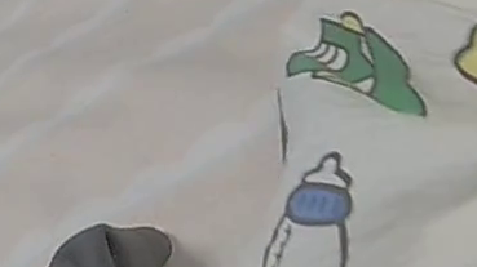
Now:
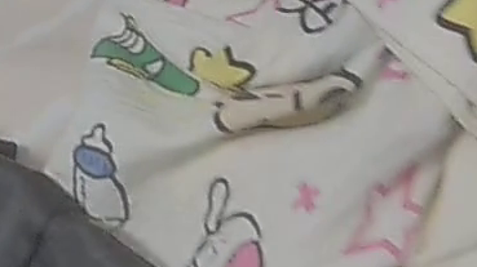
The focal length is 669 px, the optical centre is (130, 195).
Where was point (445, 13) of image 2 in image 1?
out of view
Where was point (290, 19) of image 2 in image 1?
out of view
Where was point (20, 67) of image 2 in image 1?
[162, 85]
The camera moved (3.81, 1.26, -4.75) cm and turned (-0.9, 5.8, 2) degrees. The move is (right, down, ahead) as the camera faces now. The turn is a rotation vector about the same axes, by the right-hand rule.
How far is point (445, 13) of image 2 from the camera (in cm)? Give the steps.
In image 1: out of view, so can't triangulate
Depth ≈ 13.9 cm
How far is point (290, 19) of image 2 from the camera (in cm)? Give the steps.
In image 1: out of view, so can't triangulate
Depth ≈ 17.9 cm
